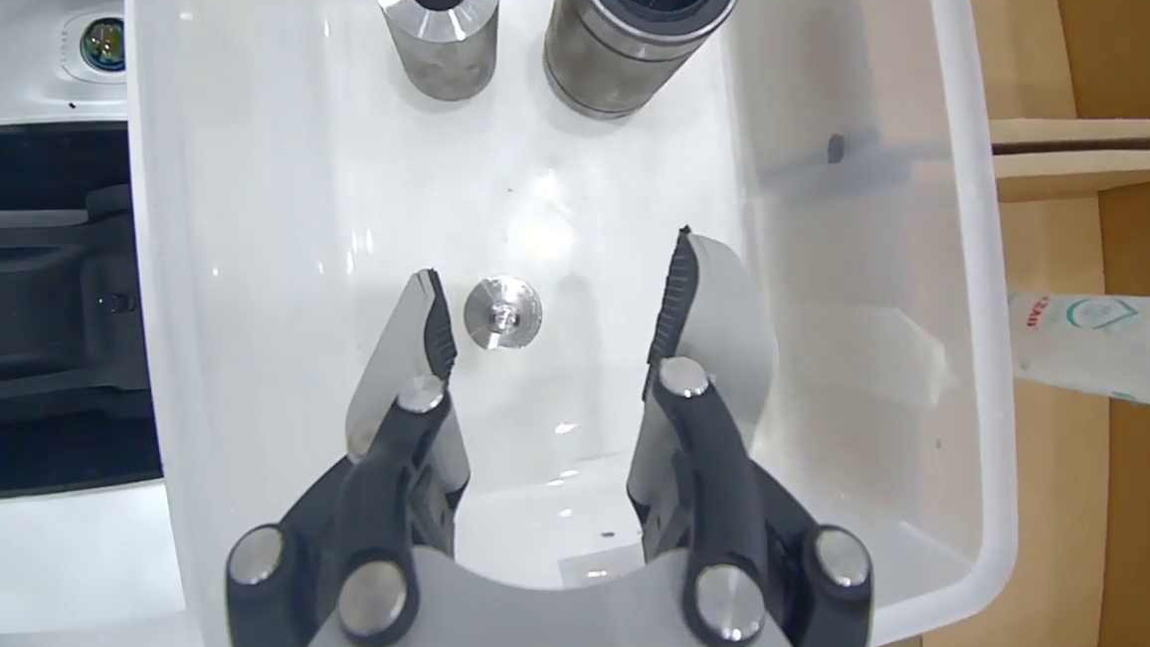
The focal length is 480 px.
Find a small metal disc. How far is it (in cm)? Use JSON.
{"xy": [501, 314], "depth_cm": 19.0}
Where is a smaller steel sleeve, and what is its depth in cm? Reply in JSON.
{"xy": [439, 10], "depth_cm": 15.0}
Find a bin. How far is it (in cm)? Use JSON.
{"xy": [847, 263], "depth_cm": 16.0}
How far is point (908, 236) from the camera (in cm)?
13.5
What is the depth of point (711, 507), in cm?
6.8
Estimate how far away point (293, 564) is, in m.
0.066
